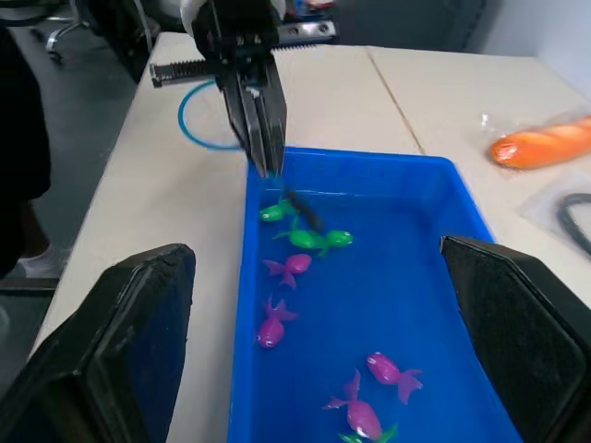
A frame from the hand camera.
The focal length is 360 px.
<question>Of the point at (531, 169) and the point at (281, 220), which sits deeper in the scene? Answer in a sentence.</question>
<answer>Seen from the camera, of the point at (531, 169) and the point at (281, 220) the further one is the point at (531, 169).</answer>
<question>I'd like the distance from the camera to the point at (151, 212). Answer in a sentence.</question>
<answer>In camera coordinates, the point at (151, 212) has a depth of 35.1 centimetres.</answer>
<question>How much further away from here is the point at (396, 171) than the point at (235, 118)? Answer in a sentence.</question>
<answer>The distance from the camera to the point at (396, 171) exceeds that to the point at (235, 118) by 12.7 centimetres.</answer>
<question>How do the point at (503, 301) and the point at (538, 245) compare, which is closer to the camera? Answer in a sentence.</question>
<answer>Of the point at (538, 245) and the point at (503, 301), the one nearer the lens is the point at (503, 301).</answer>
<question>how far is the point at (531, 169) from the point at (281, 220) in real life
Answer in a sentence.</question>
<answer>Between the point at (281, 220) and the point at (531, 169), the distance is 36.1 centimetres.</answer>
